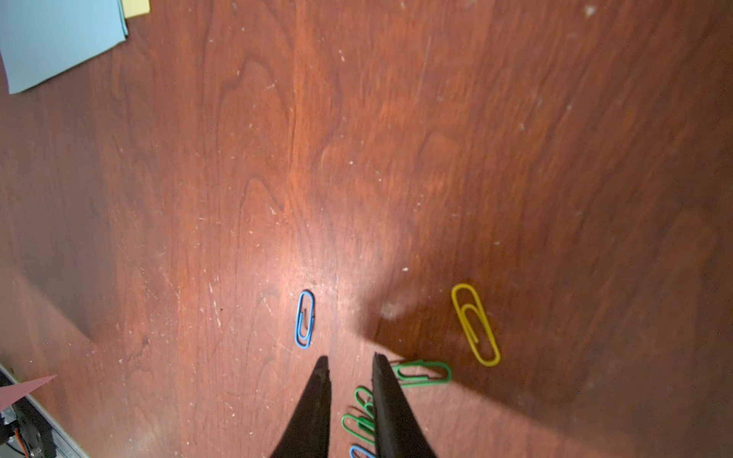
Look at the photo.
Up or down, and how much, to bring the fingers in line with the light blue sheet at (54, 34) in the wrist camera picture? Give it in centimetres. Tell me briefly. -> Approximately 11.4cm up.
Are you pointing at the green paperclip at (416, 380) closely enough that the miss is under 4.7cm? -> yes
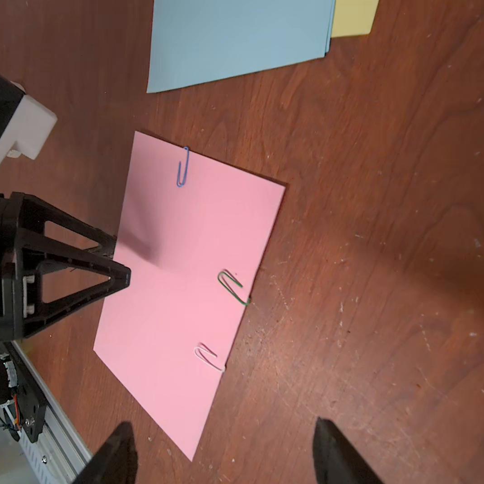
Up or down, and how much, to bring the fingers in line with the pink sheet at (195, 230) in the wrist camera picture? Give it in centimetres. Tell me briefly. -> Approximately 1.0cm up.
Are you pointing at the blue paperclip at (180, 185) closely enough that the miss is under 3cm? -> no
